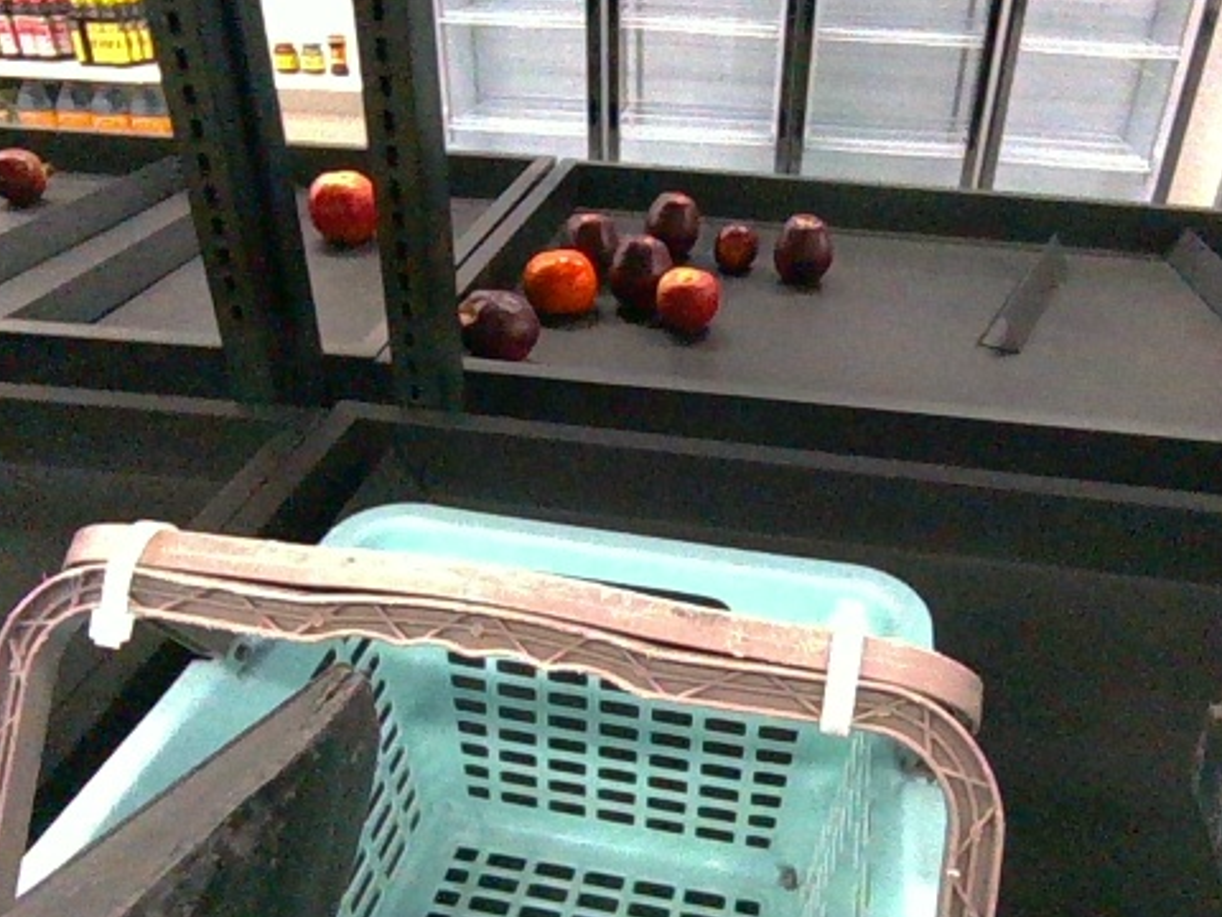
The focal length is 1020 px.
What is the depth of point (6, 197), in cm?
154.3
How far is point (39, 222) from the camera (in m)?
1.391
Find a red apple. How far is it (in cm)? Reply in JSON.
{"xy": [688, 291], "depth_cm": 117.9}
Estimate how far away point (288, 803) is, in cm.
8.3
